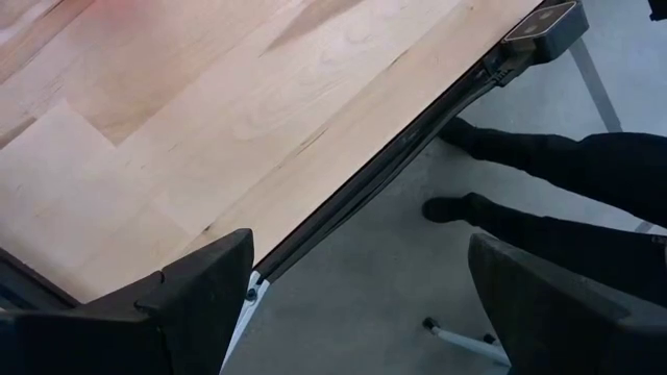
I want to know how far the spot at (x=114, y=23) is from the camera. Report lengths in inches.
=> 9.1 in from the camera.
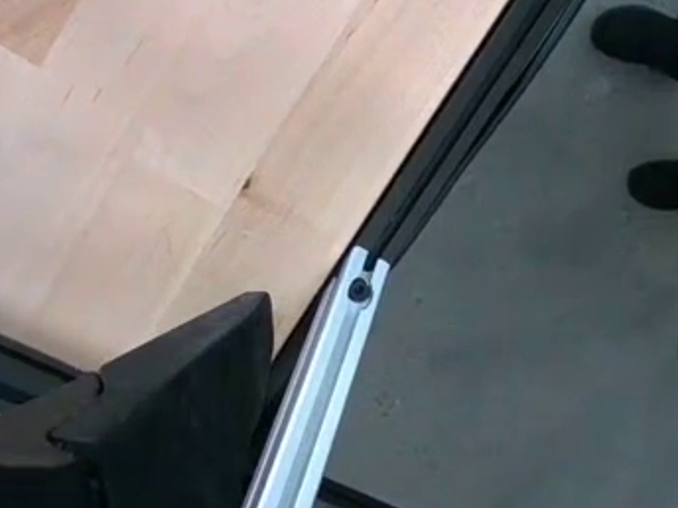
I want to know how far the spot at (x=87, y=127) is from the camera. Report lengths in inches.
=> 10.5 in from the camera.
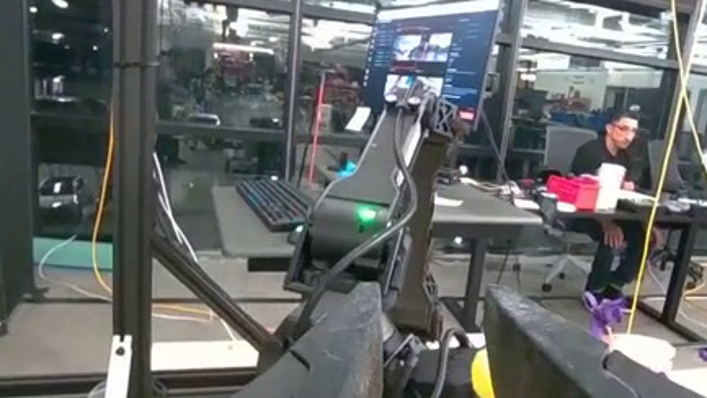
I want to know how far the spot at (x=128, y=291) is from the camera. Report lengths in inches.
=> 25.0 in from the camera.
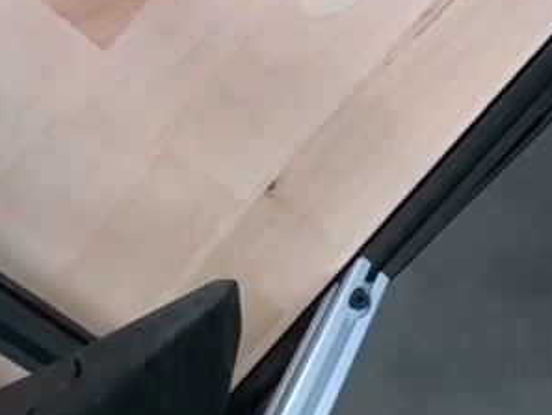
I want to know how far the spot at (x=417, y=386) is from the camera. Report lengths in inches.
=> 48.7 in from the camera.
